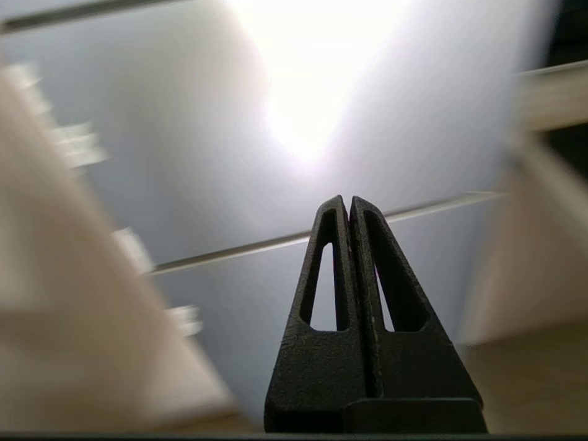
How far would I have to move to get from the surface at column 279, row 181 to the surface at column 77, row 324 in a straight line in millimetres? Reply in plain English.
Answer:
Roughly 600 mm.
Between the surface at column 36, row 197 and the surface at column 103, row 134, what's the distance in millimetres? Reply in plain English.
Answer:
233 mm or so.
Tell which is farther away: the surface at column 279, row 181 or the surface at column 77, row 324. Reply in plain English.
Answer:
The surface at column 77, row 324 is farther.
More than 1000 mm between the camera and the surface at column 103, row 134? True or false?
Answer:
false
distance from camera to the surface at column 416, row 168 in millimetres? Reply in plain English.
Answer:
The camera is 617 mm from the surface at column 416, row 168.
